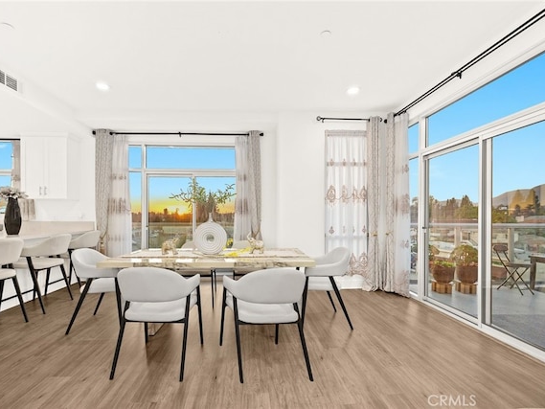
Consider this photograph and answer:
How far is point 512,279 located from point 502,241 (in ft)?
1.12

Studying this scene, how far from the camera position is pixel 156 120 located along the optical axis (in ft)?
16.0

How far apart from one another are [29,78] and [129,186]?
223 cm

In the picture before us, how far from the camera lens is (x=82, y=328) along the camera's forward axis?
9.87ft

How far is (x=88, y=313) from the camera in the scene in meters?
3.42

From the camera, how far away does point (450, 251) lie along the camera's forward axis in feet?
12.2

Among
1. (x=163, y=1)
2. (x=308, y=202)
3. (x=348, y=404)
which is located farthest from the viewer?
(x=308, y=202)

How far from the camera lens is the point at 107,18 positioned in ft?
8.06

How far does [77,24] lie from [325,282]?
328 centimetres

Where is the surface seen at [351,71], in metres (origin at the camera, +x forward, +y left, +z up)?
(3.47, -0.91, 1.52)

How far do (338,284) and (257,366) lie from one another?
104 inches

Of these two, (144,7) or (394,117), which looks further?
(394,117)

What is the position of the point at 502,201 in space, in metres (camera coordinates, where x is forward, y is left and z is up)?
(2.89, -2.15, 0.03)

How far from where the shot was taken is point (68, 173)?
4.91 m

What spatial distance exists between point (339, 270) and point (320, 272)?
20cm

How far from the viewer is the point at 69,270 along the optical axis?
180 inches

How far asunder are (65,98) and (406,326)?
5.21 meters

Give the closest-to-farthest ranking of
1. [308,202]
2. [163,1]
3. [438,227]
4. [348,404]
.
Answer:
[348,404], [163,1], [438,227], [308,202]

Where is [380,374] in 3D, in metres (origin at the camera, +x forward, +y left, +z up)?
(2.21, -0.78, -1.24)

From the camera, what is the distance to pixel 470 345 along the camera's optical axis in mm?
2728

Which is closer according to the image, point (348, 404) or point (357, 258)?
point (348, 404)

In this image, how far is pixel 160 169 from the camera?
5.51 metres

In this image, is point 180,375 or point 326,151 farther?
point 326,151
